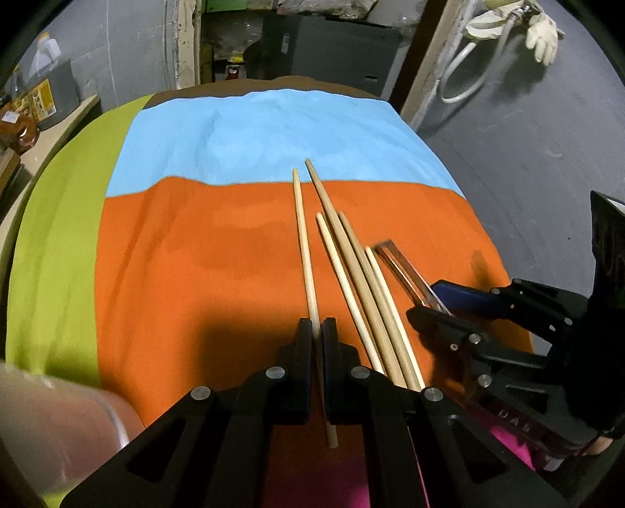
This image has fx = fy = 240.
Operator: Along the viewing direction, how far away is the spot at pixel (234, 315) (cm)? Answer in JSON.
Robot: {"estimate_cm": 12.1}
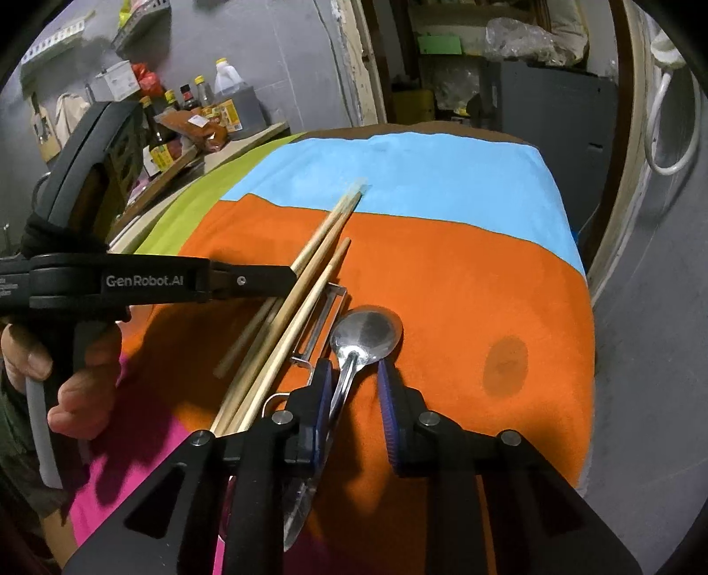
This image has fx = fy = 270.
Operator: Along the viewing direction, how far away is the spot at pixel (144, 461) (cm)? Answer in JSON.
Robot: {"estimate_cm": 10.6}
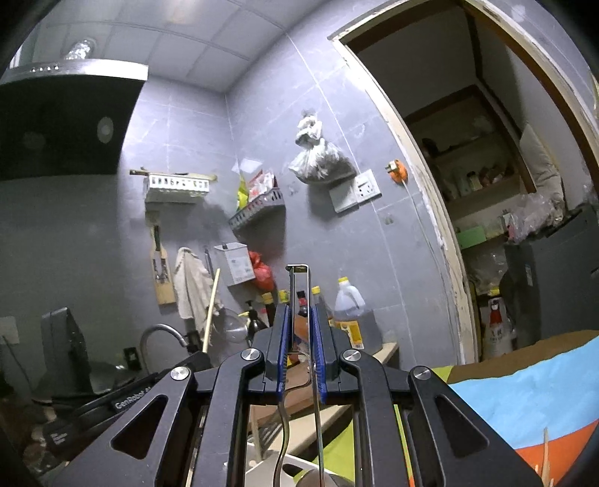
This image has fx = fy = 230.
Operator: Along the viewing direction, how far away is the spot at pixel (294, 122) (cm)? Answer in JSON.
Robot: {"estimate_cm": 86.4}
